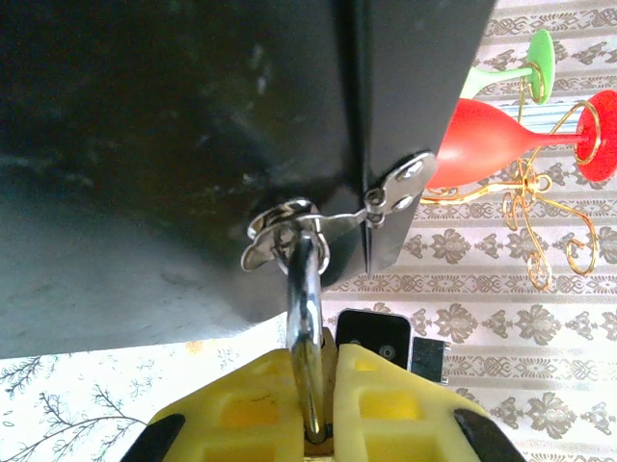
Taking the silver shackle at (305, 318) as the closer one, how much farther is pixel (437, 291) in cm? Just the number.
61.7
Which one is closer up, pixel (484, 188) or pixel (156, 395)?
pixel (156, 395)
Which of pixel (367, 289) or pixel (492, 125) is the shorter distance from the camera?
pixel (492, 125)
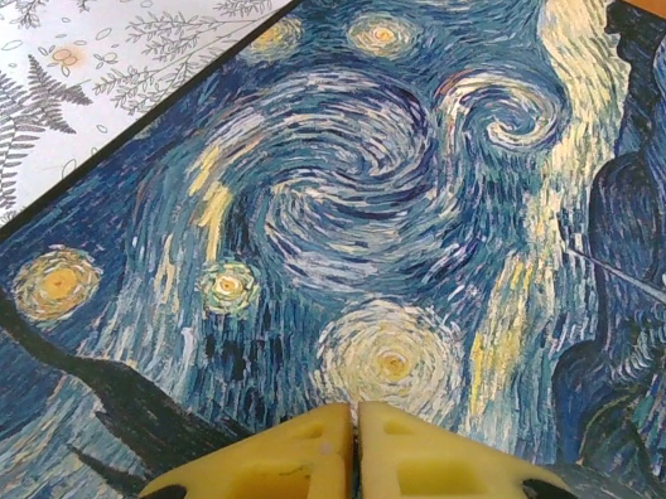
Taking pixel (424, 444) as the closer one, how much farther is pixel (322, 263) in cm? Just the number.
4.0
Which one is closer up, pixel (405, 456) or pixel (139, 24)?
pixel (405, 456)
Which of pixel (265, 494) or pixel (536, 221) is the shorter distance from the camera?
pixel (265, 494)
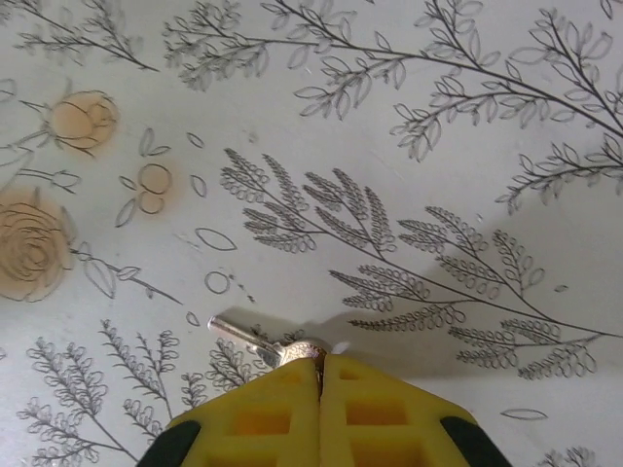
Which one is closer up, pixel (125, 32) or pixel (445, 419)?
pixel (445, 419)
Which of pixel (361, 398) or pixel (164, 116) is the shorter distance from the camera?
pixel (361, 398)
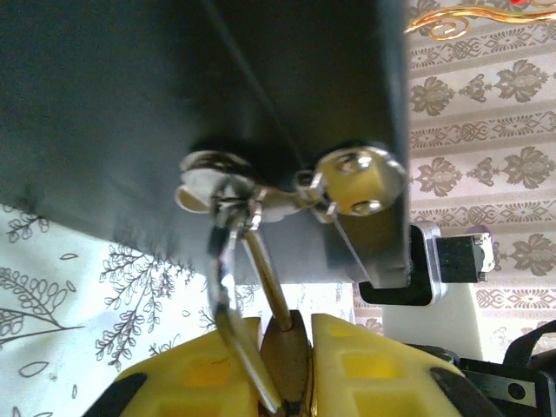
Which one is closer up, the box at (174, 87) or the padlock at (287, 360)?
box
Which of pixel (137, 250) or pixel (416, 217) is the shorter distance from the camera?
pixel (137, 250)
